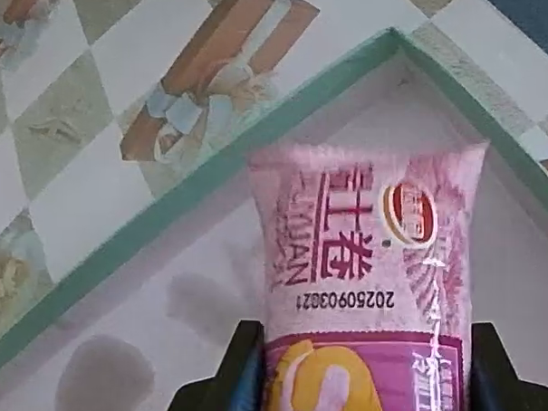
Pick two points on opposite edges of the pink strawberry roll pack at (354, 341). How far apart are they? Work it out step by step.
Physical size ≈ 3.7 cm
Endpoints: (267, 341), (470, 343)
Size in pixels = √((470 − 267)² + (343 − 341)²) = 203 px
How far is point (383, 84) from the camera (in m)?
0.199
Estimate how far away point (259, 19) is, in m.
0.240
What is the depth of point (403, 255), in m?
0.102
